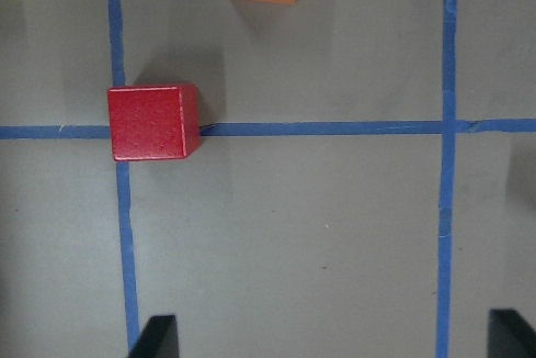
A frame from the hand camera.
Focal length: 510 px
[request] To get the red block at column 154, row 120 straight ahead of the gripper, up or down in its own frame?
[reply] Up.
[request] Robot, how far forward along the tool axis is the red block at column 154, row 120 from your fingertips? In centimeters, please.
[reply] 17.9 centimeters.
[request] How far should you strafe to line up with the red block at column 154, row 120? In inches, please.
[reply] Left: 4.1 inches.
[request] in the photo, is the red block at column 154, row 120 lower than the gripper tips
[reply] No.
